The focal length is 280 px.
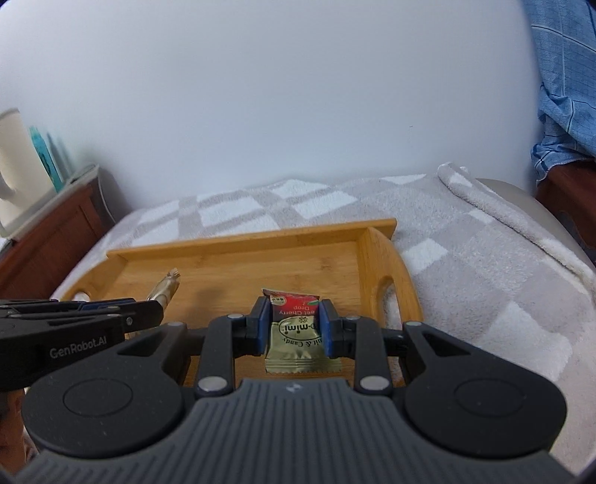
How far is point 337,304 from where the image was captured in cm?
21.4

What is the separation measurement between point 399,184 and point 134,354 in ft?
1.37

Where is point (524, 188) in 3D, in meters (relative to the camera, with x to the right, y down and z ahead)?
(0.472, -0.102, 0.421)

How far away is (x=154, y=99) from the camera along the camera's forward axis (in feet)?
1.49

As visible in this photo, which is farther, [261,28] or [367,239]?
[261,28]

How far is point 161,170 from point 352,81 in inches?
17.07

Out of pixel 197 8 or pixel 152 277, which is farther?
pixel 197 8

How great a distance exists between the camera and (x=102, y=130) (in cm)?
50.7

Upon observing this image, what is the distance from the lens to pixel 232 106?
45.0cm

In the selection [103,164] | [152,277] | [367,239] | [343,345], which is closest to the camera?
[343,345]

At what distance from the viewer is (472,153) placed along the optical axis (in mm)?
416

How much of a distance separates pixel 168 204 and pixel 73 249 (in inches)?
9.89

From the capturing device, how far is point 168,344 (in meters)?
0.07

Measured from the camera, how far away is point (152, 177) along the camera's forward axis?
0.57 metres

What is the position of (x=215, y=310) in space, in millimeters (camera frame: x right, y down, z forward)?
(-71, 64, 233)

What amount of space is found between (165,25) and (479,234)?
1.961 feet

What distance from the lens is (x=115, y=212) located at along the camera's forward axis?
25.75 inches

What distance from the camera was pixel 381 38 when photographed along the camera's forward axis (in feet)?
1.10

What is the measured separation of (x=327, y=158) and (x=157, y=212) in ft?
1.15

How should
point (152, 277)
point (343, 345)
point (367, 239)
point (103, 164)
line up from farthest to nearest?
point (103, 164), point (152, 277), point (367, 239), point (343, 345)

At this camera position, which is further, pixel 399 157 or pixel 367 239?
pixel 399 157

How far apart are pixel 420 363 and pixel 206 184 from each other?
22.08 inches

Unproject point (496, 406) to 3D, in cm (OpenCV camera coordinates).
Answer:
(4.4, 3.7, 4.0)
